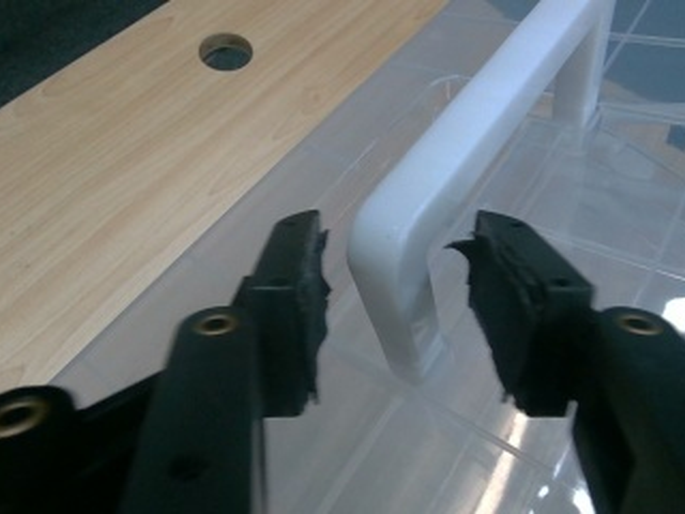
Which is farther away in this picture, the point at column 677, row 395 or the point at column 219, row 210?
[A] the point at column 219, row 210
[B] the point at column 677, row 395
Answer: A
What is the Euclidean distance between the point at column 219, row 210 and the point at column 454, row 22?
[A] 12.9 inches
[B] 26.1 inches
Answer: A
How much distance separates the camera from the point at column 148, row 180?
[A] 14.8 inches
[B] 7.1 inches
[C] 65.0 inches
[D] 31.0 inches
Answer: A
Please report the distance between the lens and the point at column 454, row 22.
[A] 19.3 inches
[B] 9.7 inches
Answer: A
